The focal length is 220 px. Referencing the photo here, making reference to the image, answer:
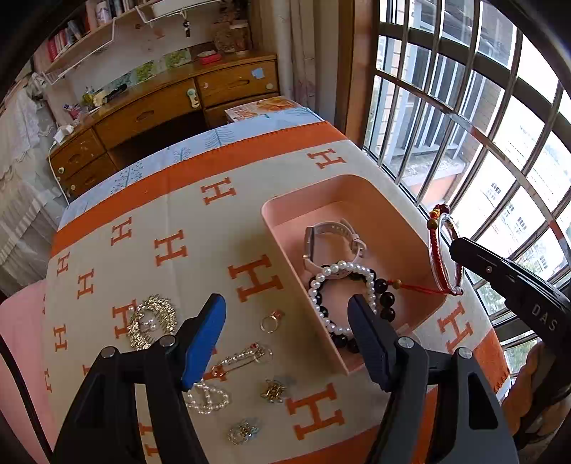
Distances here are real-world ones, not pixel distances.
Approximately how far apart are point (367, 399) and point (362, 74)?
870mm

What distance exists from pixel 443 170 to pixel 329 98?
1.10 metres

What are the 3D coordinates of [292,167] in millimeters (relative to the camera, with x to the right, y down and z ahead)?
(10, -98, 324)

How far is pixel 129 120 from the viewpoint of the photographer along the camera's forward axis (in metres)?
0.67

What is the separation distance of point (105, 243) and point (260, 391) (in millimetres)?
317

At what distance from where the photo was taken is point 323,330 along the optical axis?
6.02 inches

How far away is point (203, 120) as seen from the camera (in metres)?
0.84

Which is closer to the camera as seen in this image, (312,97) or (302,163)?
(302,163)

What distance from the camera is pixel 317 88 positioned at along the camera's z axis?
2.682 ft

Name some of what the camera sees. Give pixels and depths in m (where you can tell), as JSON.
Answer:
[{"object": "ring", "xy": [270, 323]}, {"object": "red cord bracelet", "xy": [444, 249]}, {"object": "pearl strand", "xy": [333, 296]}, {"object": "pink tray", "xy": [285, 228], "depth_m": 0.258}, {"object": "silver chain pendant", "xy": [246, 359]}, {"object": "white watch", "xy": [335, 239], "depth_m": 0.244}]

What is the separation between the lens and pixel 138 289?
0.22m

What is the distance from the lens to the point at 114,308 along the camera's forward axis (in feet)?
0.68

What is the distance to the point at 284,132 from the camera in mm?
388

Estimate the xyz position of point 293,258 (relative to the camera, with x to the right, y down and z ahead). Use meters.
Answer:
(0.009, 0.028, 0.235)

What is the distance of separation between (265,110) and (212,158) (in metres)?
0.44

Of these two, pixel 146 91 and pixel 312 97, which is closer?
pixel 146 91

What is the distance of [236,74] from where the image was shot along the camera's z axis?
2.328 feet

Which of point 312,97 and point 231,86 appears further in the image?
point 312,97
